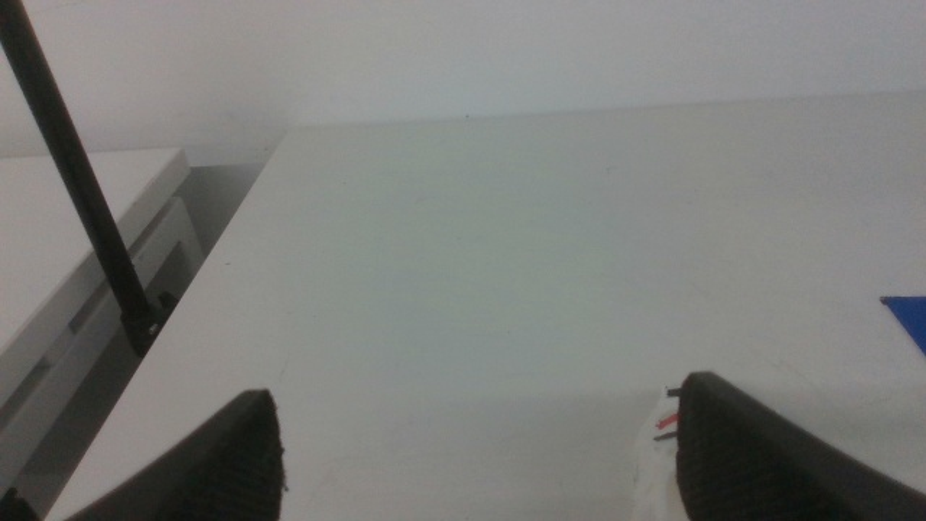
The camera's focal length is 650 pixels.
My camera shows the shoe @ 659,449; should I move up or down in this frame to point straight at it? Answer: Judging by the wrist camera, the tool tip reaches alignment with the shoe @ 659,449 by moving down.
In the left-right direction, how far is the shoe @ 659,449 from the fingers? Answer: To line the gripper up with the shoe @ 659,449, it needs to move 8 centimeters to the right.
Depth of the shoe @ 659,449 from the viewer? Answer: The shoe @ 659,449 has a depth from the camera of 28 centimeters.
